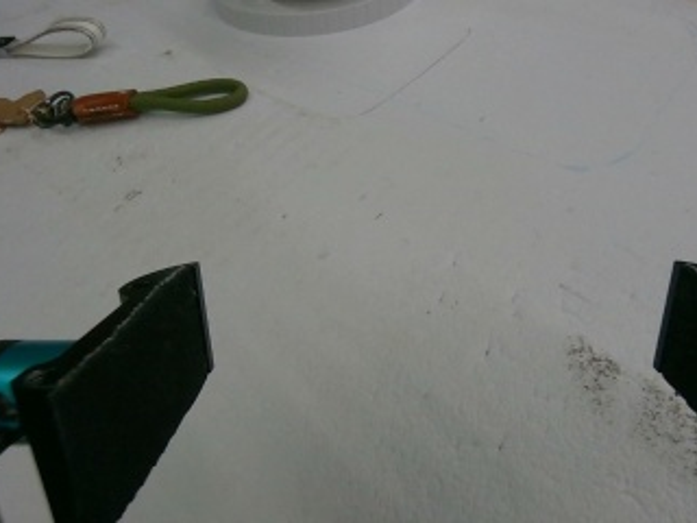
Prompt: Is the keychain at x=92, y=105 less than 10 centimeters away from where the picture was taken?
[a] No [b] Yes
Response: [a]

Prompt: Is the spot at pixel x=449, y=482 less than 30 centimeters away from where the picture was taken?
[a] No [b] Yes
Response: [b]

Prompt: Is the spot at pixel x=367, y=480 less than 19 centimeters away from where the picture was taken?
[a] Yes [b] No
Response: [a]

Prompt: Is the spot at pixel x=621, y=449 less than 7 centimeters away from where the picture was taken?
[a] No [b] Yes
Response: [a]

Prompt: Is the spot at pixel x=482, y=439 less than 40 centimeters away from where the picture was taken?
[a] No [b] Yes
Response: [b]

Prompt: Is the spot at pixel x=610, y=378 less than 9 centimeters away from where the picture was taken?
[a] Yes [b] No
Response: [b]

